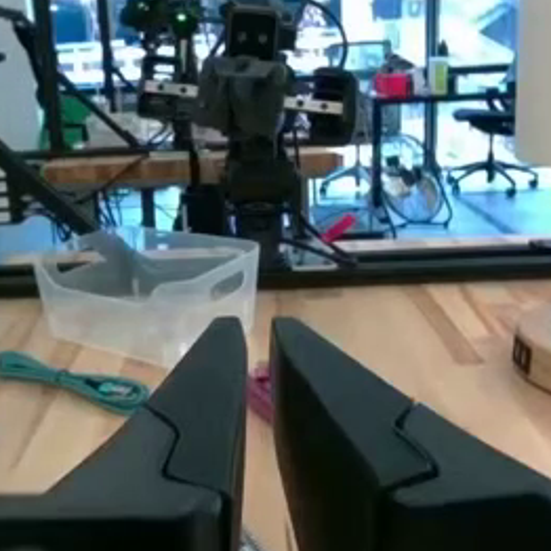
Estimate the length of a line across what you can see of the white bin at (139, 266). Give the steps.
Actual size ≈ 20.3 cm
Opposite edges: (38, 284), (254, 308)
Size in the image = sqrt((254 - 38)^2 + (308 - 284)^2) = 217 px
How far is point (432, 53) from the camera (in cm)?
440.0
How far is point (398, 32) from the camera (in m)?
4.372
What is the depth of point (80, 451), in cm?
47.3
